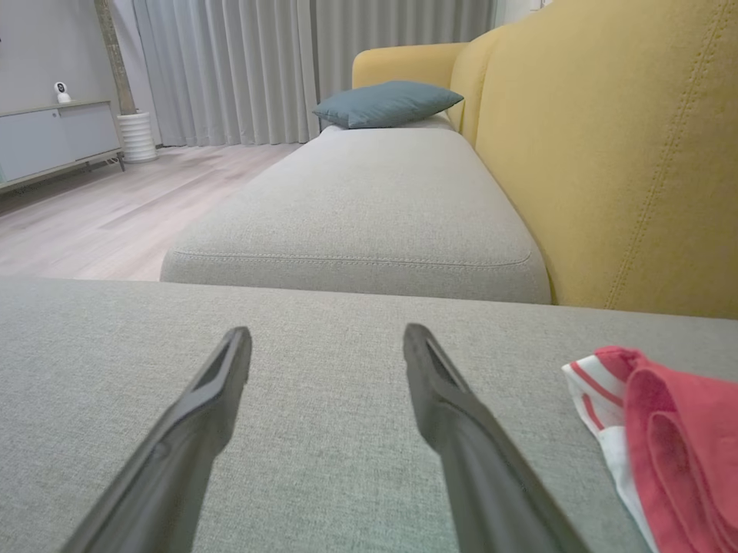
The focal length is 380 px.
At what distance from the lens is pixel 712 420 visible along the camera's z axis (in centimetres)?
13.6

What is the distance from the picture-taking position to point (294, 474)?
0.531 ft

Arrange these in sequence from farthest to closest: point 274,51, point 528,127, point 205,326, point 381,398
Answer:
point 274,51 > point 528,127 > point 205,326 > point 381,398

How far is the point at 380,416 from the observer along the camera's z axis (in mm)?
194

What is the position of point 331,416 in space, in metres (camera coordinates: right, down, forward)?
(-0.019, 0.074, 0.193)

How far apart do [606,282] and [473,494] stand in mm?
452

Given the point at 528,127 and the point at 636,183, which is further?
the point at 528,127

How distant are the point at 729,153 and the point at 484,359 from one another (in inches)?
11.67

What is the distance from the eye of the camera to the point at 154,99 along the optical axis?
3.541 metres

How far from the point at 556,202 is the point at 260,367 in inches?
18.94

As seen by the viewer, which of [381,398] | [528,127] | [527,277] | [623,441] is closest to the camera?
[623,441]

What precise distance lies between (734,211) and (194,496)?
476 mm

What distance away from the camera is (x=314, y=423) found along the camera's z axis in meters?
0.189

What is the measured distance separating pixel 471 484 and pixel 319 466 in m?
0.120

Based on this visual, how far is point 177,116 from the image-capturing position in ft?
11.813

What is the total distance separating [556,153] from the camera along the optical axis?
58.0 centimetres

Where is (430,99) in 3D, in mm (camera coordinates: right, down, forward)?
(231, -677, 1542)

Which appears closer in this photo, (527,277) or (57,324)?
(57,324)

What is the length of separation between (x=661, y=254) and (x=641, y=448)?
32.0 cm

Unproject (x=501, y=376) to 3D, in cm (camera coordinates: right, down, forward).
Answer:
(7.7, 5.9, 22.8)

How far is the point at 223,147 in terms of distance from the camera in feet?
11.615

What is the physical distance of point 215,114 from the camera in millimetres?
3573
